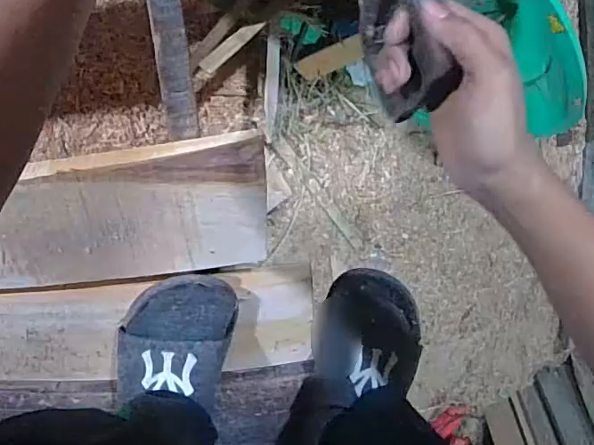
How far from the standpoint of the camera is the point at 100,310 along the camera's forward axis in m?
0.554

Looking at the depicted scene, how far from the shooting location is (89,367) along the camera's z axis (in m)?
0.583

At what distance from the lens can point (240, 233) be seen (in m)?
0.519

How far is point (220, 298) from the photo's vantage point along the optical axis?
1.745ft

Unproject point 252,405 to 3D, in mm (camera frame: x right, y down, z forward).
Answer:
(-44, 215, 614)

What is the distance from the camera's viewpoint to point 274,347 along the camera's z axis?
59.7 centimetres

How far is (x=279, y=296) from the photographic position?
0.561 m

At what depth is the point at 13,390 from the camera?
0.589 metres

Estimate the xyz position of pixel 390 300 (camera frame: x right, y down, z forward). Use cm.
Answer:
(10.2, 8.5, 58.3)

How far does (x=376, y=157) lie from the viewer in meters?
1.097

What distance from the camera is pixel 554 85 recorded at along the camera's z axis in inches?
32.78
